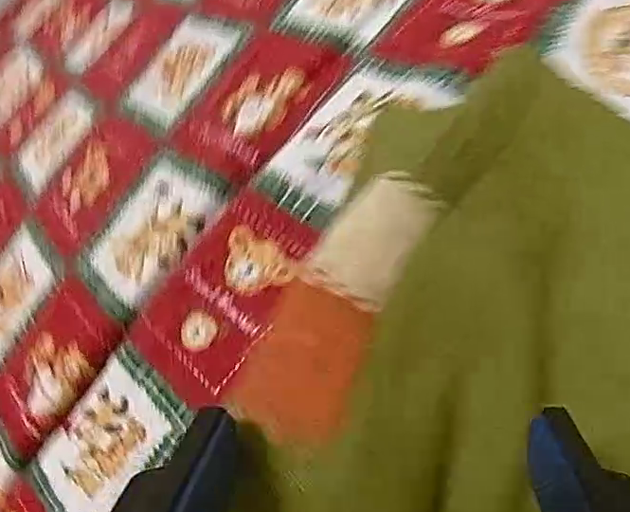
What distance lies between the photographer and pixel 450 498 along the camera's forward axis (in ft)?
0.502

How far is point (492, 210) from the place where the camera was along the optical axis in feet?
0.633

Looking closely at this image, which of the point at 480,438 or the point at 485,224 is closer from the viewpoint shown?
the point at 480,438

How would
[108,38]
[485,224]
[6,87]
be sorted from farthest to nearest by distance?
[6,87] > [108,38] > [485,224]

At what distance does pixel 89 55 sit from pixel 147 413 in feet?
1.214

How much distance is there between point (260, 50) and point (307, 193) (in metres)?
0.130

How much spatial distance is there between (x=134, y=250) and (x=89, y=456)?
0.114 metres

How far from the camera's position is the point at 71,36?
21.39 inches

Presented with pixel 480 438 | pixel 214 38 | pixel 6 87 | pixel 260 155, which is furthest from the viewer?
pixel 6 87

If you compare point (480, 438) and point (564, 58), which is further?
point (564, 58)

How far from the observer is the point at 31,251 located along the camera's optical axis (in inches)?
14.45

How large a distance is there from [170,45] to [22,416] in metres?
0.272

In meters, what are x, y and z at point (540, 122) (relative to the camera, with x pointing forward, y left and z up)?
(0.204, -0.084, 0.051)

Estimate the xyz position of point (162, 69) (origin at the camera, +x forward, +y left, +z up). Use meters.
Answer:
(0.391, 0.110, 0.131)

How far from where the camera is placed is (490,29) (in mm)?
261

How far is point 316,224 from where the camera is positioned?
25.5cm

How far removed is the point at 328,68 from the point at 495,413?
21.4 cm

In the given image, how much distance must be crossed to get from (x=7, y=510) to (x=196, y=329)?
0.511 ft

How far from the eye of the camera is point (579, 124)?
19.6cm

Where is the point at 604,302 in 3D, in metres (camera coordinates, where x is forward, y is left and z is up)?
(0.163, -0.088, -0.014)

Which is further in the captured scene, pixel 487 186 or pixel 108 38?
pixel 108 38

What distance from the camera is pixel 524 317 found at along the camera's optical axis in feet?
0.556

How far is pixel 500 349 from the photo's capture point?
167mm
